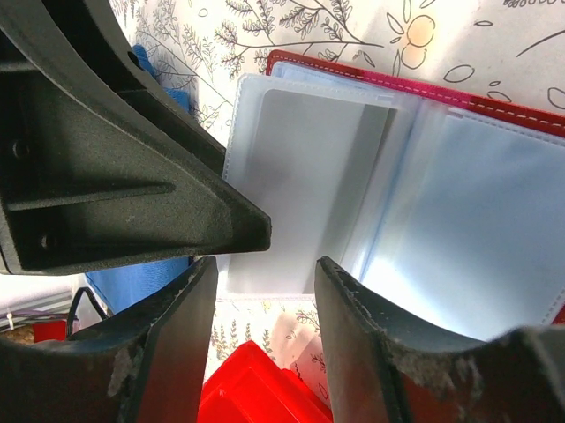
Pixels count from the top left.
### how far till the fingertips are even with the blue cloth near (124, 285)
9.7 centimeters.

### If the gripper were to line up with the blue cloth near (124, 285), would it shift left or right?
Left.

